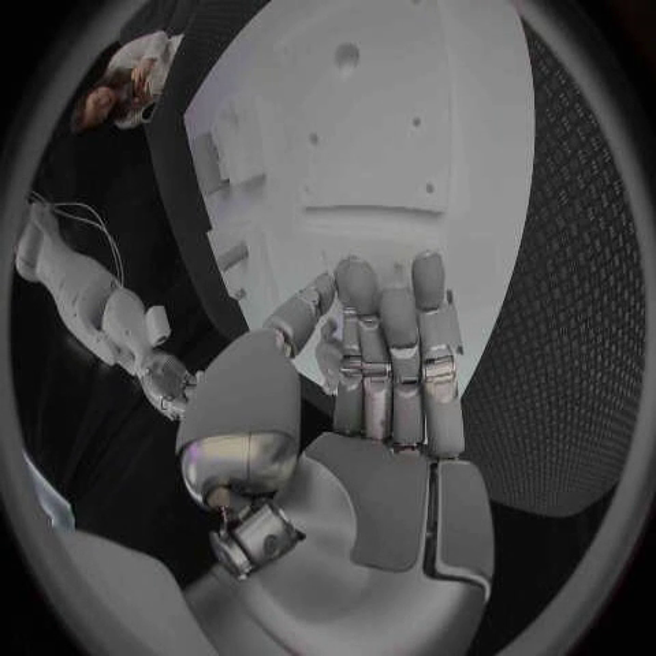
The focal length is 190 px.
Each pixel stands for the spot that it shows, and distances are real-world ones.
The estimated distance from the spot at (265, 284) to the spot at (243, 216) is 3.0 inches.
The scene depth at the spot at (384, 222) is 4.7 inches.
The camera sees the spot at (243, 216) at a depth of 7.9 inches.
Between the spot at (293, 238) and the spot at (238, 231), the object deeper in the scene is the spot at (238, 231).
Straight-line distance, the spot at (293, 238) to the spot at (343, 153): 3.4 inches.
